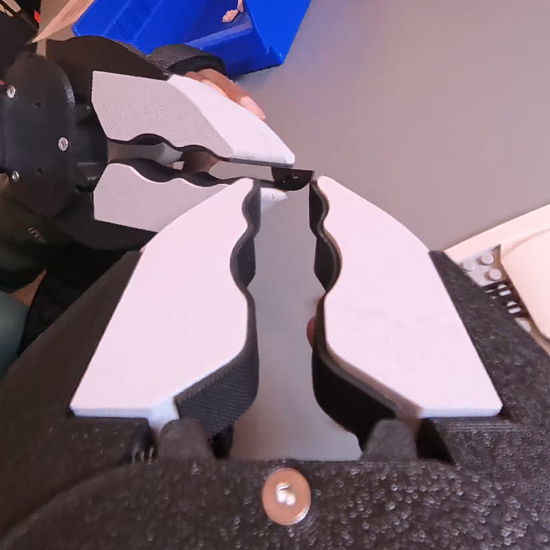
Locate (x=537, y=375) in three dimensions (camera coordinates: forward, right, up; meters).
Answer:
(0.070, 0.044, -0.015)

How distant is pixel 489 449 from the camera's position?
0.06 metres

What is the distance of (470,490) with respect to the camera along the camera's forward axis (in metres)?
0.06

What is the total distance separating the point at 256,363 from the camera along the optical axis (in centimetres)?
7.9

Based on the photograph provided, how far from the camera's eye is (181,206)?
159 mm

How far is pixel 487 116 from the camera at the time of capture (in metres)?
0.22

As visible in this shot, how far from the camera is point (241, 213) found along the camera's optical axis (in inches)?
4.23

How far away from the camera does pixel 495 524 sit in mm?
52

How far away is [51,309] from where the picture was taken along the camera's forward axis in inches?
11.94

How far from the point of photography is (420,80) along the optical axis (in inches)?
10.02

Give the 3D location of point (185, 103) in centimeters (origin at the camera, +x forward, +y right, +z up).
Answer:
(14.3, -3.3, 6.5)

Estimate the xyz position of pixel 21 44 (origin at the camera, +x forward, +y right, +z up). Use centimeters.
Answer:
(100.0, -66.0, 61.1)
